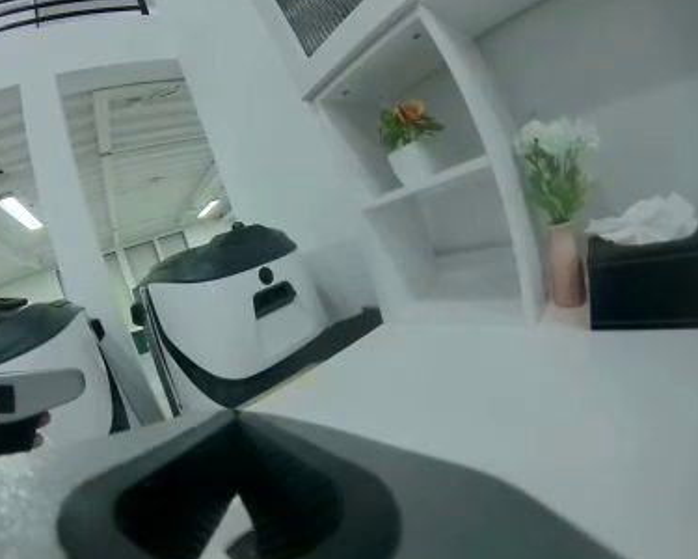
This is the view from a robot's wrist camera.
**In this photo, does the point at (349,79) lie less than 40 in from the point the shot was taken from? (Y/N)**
Y.

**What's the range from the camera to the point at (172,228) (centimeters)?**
About 352.9 cm.

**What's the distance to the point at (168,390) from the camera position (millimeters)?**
About 867 mm.

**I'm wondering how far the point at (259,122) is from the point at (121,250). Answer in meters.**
About 3.455 m.

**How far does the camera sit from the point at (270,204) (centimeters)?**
About 118.6 cm.

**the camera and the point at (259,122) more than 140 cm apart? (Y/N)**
N.

